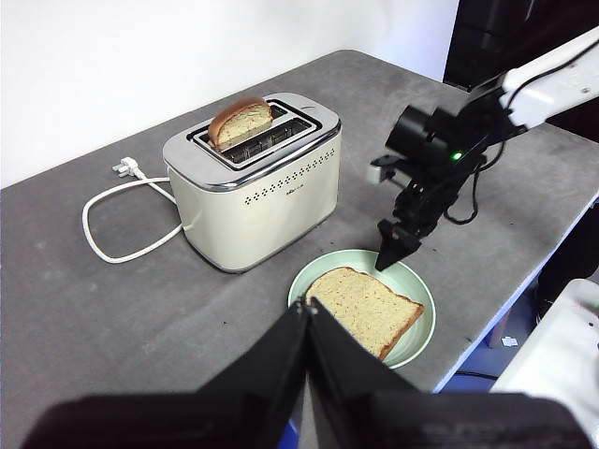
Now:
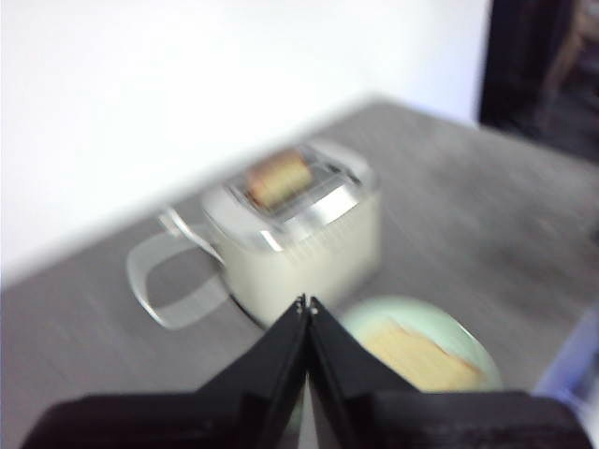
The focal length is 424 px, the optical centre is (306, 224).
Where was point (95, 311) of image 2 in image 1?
[42, 254]
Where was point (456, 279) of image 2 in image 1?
hidden
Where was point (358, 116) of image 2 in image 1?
[324, 63]
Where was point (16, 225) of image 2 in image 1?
out of view
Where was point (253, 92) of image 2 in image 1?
[213, 28]
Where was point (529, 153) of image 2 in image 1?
hidden
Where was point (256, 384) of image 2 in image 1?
on the gripper
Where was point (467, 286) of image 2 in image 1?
hidden
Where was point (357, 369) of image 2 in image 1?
on the gripper
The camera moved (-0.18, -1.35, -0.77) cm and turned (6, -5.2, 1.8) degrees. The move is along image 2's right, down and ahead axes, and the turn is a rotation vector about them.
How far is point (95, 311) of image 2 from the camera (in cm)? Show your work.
In image 1: (42, 254)
Lens distortion: small
Without the rotation = (42, 254) rotated by (-6, 5.2, -1.8) degrees = (91, 304)
Parallax in y = 304 - 311 = -7 px, too small to triangulate
Depth by eye ≈ 71.4 cm
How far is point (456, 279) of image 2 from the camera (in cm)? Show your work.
In image 1: hidden, so can't triangulate
Depth by eye ≈ 70.1 cm
